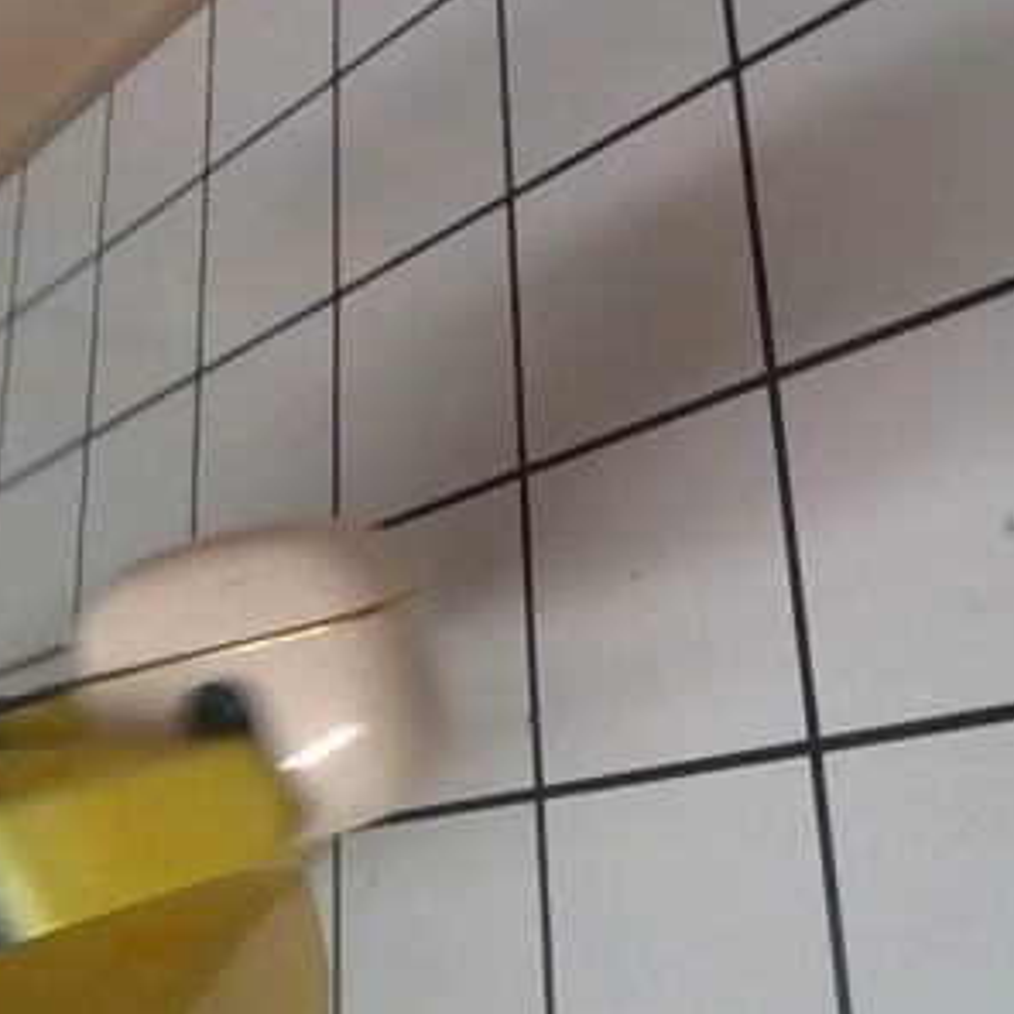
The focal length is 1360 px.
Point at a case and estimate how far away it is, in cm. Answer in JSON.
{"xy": [265, 625], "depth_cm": 18.3}
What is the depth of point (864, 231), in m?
0.362
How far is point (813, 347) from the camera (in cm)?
36.5
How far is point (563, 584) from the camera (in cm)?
41.1
